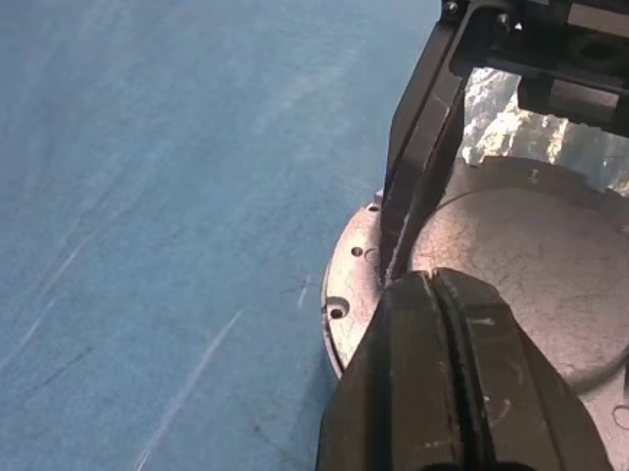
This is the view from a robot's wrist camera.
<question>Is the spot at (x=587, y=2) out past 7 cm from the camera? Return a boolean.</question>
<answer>true</answer>
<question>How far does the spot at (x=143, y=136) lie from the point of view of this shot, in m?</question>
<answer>approximately 0.240 m</answer>
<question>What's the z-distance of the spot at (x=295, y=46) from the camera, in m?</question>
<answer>approximately 0.269 m</answer>
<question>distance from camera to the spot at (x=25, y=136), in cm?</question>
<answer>approximately 24.9 cm</answer>
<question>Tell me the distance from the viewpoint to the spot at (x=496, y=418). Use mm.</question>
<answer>approximately 61 mm</answer>
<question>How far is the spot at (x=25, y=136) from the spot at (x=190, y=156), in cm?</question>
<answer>approximately 7.5 cm</answer>
